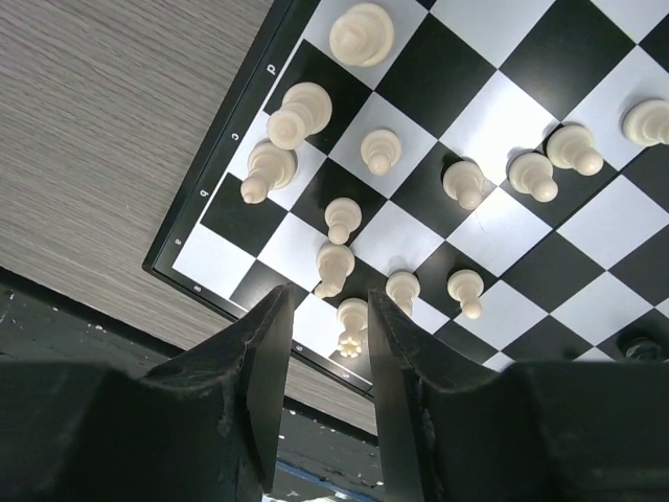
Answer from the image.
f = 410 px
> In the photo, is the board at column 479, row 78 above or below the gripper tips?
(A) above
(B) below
A
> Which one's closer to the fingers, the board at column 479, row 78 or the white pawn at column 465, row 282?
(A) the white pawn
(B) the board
A
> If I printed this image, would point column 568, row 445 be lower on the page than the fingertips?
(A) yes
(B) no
A
